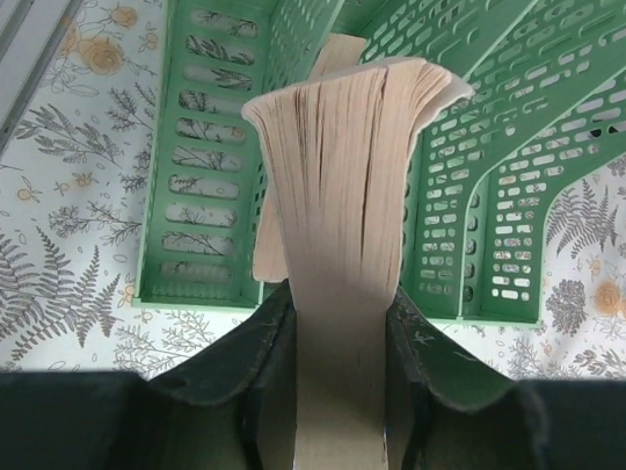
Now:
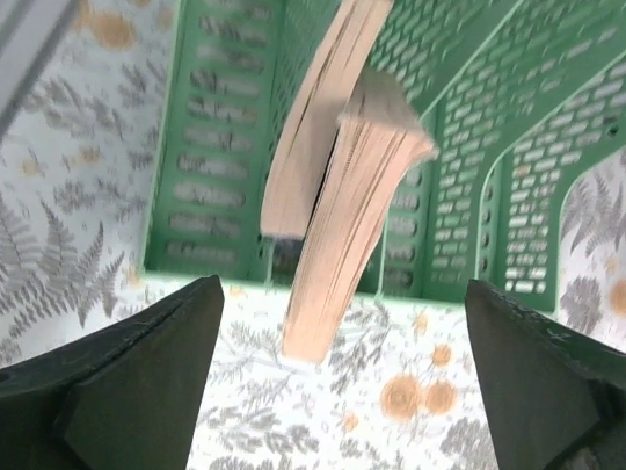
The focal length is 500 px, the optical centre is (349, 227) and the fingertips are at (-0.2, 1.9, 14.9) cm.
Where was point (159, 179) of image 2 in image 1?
[151, 201]
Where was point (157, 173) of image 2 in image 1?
[149, 195]
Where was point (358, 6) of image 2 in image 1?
[340, 50]
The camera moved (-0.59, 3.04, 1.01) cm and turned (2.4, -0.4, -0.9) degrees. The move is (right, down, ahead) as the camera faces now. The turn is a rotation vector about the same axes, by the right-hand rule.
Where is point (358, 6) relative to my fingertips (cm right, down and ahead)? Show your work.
Match in image 1: (340, 50)
Lens distortion: small
Without the rotation = (340, 50) rotated by (-2.4, 0.4, 0.9) degrees = (346, 73)
Disparity in y = 73 − 6 = 67 px
Pixels from centre = 73 − 227 = -154 px
Depth = (focal length × move down − pixels from centre × move ahead) / disparity = (500 × 3.04 − (-154) × 1.01) / 67 = (1520 − (-155.54)) / 67 = 1675.54 / 67 = 25.0 cm
Right of the camera = (x − centre x) × depth / focal length = (358 − 349) × 25.0 / 500 = 0.5 cm
Down from the camera = (y − centre y) × depth / focal length = (6 − 227) × 25.0 / 500 = -11.1 cm
From the fingertips = (right, down, depth) − fingertips = (0.5, -11.1, 25.0) − (-0.2, 1.9, 14.9) = (0.7, -13.0, 10.1) cm
Between the fingers? no
